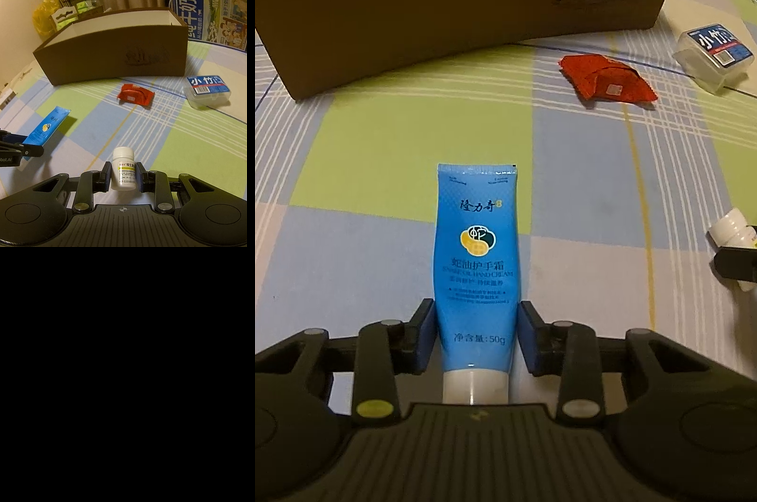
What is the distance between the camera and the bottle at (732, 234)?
183 millimetres
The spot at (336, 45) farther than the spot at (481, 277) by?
29 millimetres
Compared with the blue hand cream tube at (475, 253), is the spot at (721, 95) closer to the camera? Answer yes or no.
no
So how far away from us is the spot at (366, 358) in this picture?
80 millimetres
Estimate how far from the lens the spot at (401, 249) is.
185 millimetres
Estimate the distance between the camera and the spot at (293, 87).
204 millimetres
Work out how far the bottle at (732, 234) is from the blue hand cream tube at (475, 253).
154 millimetres
